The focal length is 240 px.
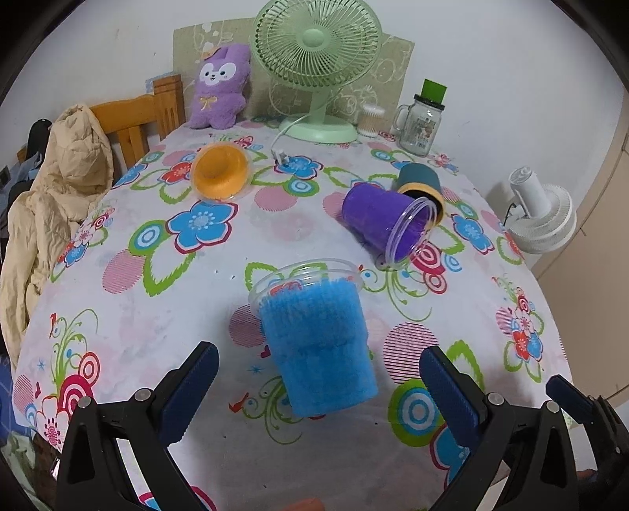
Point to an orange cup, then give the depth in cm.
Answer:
(220, 168), 28.3 cm

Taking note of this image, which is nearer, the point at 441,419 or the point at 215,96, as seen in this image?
the point at 441,419

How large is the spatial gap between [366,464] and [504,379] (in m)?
0.162

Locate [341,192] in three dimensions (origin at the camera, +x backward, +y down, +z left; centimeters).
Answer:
(-31.2, -11.2, -3.3)

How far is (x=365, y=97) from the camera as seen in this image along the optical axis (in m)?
0.480

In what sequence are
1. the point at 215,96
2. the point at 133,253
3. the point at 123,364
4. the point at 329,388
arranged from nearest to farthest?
the point at 329,388 < the point at 123,364 < the point at 133,253 < the point at 215,96

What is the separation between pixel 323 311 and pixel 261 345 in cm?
7.4

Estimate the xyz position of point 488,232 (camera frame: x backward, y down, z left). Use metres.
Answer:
(-0.321, -0.069, -0.282)

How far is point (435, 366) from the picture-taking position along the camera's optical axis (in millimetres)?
90

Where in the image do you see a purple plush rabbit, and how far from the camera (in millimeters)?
[220, 94], 380 millimeters

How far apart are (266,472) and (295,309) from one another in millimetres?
112

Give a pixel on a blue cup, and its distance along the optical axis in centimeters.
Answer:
(318, 342), 12.0 centimeters

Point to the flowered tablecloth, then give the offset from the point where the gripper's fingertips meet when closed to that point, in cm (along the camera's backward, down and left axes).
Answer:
(157, 314), offset (-4.1, -0.1, 13.6)

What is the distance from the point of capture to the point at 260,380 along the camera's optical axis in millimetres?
155

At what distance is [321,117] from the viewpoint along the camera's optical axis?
437mm

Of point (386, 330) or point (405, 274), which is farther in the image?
point (405, 274)

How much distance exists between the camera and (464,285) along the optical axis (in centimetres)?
23.8

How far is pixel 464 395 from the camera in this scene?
67 millimetres

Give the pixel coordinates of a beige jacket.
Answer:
(51,188)

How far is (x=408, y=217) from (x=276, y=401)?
0.572 ft

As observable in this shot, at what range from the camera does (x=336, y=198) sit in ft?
0.987

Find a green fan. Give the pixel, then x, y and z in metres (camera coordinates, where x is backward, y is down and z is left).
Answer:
[318, 66], at (-0.282, -0.336, -0.002)

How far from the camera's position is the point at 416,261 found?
0.817 feet
